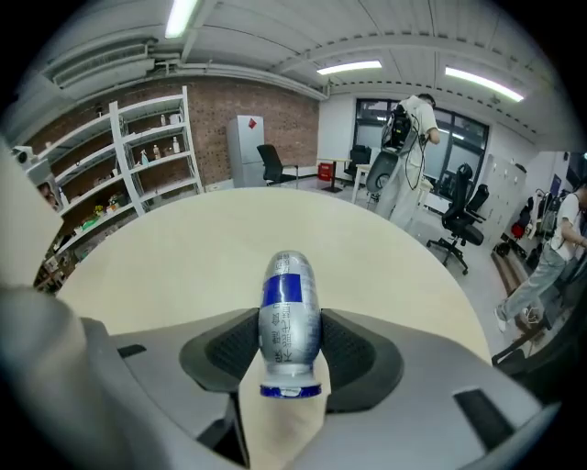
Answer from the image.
So how far away from us is the surface at [321, 138] in this picture, in m?
3.91m
So how far away from us is the surface at [328, 163] in this picture, in m?
3.77m
So how far away from us is the surface at [382, 155] in this picture, in m?
1.09m
So how far away from us is the surface at [392, 188] in this picture, in m?
1.18m
So how far away from us is the surface at [326, 138] in this picture, in m?
3.79m
